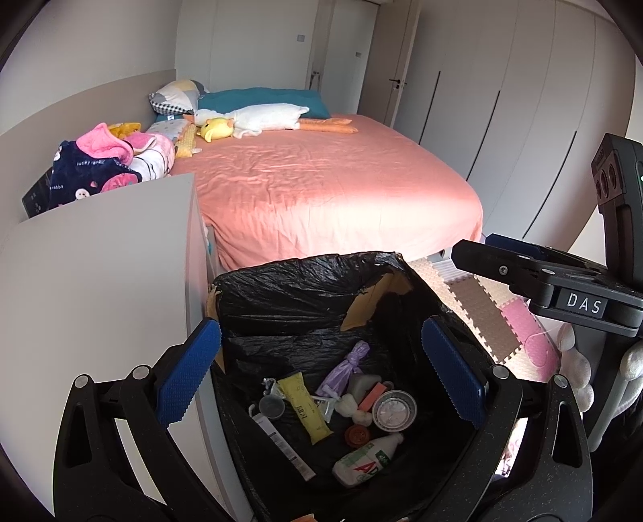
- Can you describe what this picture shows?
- A black gripper with blue pads is held over a bin lined with a black bag holding assorted small items, in a bedroom with a bed, a white cabinet and a wardrobe.
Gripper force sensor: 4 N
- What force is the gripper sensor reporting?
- The gripper sensor is reporting 4 N.
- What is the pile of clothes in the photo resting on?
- The white cabinet
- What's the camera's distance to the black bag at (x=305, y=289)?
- ~38.9 cm
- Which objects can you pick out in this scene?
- Bed, pillows, plush toys, clothes, cabinet, wardrobe, door, foam floor mats, lined bin, bottle, yellow packet, gripper
